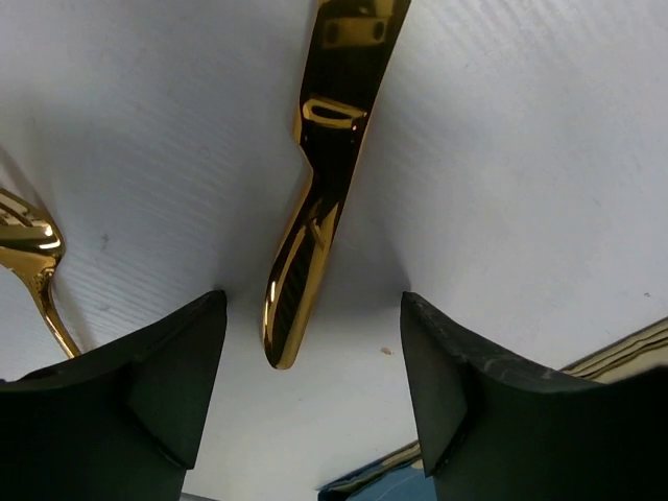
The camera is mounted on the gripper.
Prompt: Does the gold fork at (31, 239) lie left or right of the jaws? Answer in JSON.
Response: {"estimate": "left"}

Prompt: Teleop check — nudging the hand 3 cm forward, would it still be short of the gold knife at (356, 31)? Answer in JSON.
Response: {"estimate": false}

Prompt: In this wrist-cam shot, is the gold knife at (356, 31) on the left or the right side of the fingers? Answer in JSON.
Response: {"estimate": "right"}

